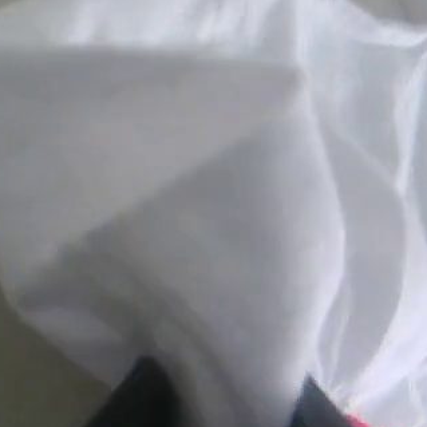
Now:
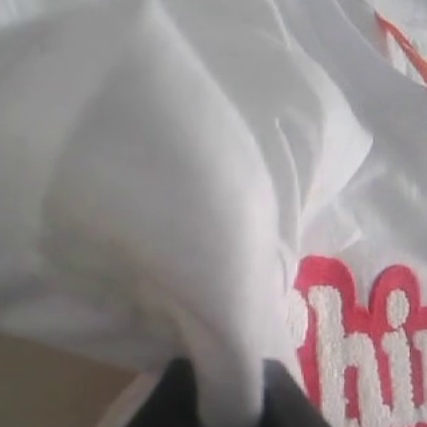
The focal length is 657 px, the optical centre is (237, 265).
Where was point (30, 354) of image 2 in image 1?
out of view
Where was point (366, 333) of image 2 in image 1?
out of view
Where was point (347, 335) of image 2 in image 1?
out of view
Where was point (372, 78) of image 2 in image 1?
out of view
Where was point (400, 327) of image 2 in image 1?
out of view
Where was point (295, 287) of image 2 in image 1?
out of view
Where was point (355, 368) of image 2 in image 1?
out of view
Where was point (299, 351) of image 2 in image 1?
out of view
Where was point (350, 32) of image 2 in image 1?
out of view
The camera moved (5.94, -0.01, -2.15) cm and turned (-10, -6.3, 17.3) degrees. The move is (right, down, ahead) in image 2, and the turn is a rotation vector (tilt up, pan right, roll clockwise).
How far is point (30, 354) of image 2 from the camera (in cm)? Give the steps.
In image 1: out of view, so can't triangulate
Depth by eye ≈ 17.5 cm
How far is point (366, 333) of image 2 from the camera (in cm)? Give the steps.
In image 1: out of view, so can't triangulate
Depth by eye ≈ 27.5 cm
